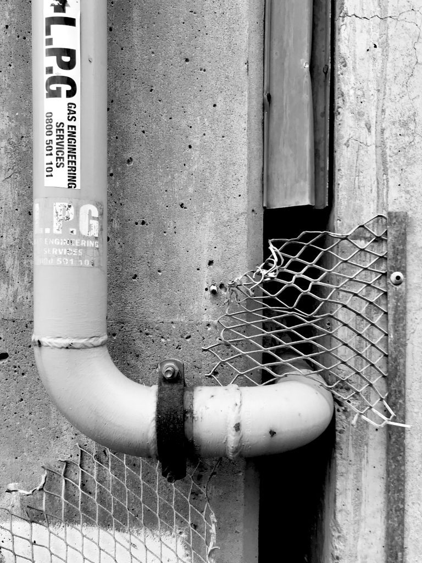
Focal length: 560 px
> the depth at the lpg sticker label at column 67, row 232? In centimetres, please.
Roughly 46.3 cm.
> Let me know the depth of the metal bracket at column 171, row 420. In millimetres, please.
Roughly 457 mm.
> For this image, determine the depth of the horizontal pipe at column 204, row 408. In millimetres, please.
Roughly 465 mm.
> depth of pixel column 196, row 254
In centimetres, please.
Roughly 54.1 cm.
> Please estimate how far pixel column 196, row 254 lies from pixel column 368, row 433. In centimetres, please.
Roughly 22.8 cm.
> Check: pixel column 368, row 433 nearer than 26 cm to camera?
No.
